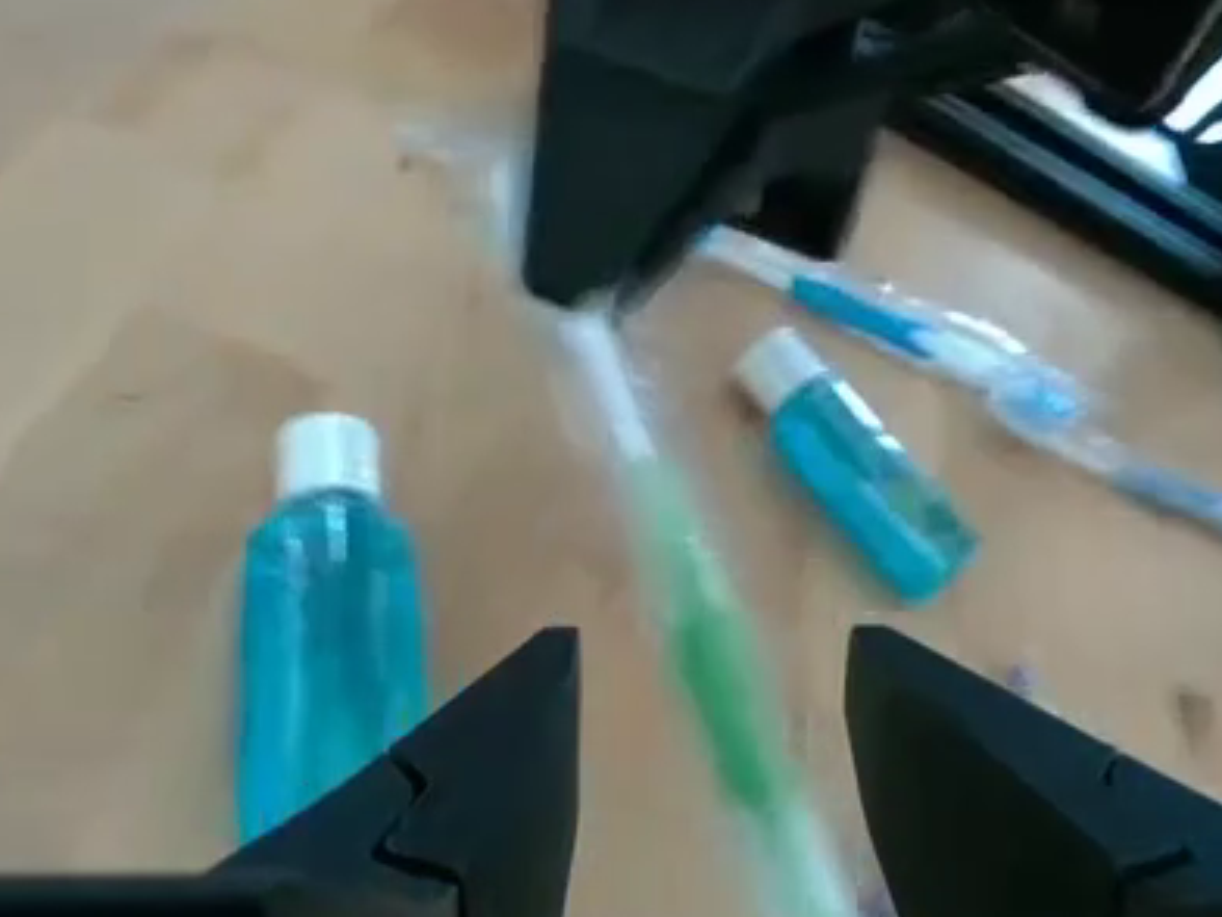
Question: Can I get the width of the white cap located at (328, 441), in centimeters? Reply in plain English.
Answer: The true width of the white cap located at (328, 441) is 2.3 centimeters.

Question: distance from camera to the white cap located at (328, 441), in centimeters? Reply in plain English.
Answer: The estimated depth of the white cap located at (328, 441) from the camera is 21.9 centimeters.

